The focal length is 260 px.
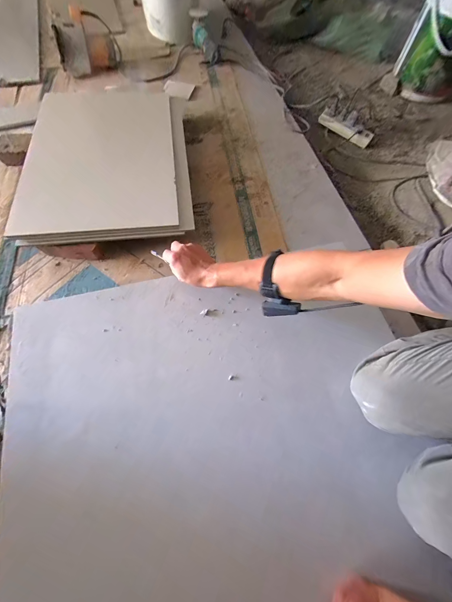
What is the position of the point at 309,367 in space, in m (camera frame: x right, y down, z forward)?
(0.173, 0.138, 0.539)

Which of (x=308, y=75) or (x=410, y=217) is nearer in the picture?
(x=410, y=217)

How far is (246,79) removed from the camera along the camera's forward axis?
108.0cm

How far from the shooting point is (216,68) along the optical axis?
109.1 centimetres

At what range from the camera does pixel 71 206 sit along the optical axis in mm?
820

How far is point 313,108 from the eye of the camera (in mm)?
1000

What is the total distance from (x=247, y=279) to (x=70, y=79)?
1189mm

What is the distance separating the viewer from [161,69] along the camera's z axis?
1.08 meters

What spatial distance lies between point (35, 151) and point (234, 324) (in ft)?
2.61

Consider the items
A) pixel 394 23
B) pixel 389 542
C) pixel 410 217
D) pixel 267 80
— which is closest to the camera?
pixel 389 542

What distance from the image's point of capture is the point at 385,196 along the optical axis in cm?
85.8

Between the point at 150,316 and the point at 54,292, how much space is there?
0.862 ft

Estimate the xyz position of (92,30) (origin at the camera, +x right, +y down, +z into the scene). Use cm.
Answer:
(-53.8, -109.1, 102.5)

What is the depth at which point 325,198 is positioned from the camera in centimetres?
82.4

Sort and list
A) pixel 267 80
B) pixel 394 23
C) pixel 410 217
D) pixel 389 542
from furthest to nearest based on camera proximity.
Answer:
pixel 394 23 → pixel 267 80 → pixel 410 217 → pixel 389 542

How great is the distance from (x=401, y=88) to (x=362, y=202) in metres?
0.74

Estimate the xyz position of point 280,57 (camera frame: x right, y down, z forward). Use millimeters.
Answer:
(269, -1201, 1242)

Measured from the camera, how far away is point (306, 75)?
1161 millimetres

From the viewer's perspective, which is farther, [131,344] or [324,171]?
[324,171]

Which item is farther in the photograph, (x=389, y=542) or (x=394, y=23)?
(x=394, y=23)

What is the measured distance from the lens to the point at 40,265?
2.173 ft

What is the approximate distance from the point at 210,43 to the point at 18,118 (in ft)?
2.81

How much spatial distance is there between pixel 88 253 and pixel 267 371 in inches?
20.75
